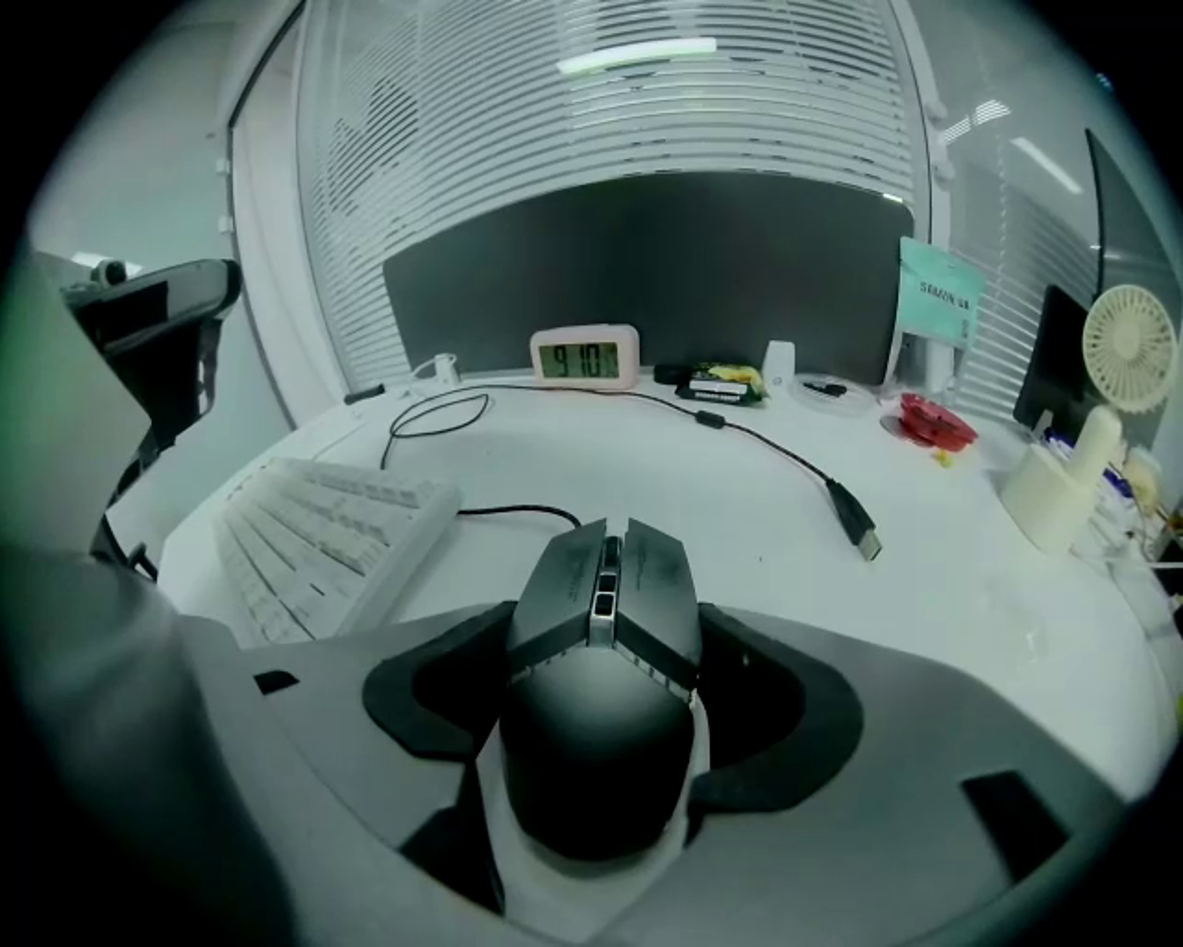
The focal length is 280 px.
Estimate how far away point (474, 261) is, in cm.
33.0
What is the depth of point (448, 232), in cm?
30.8
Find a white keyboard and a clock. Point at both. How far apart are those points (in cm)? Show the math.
White keyboard: pixel (366, 537), depth ~ 11.7 cm
Clock: pixel (573, 356), depth ~ 33.1 cm
Offset across the image ~ 19.8 cm
Depth offset = 33.1 - 11.7 = 21.4 cm
Total distance = sqrt(offset across the image**2 + depth offset**2) = sqrt(19.8**2 + 21.4**2) = 29.2 cm
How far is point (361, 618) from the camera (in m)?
0.091
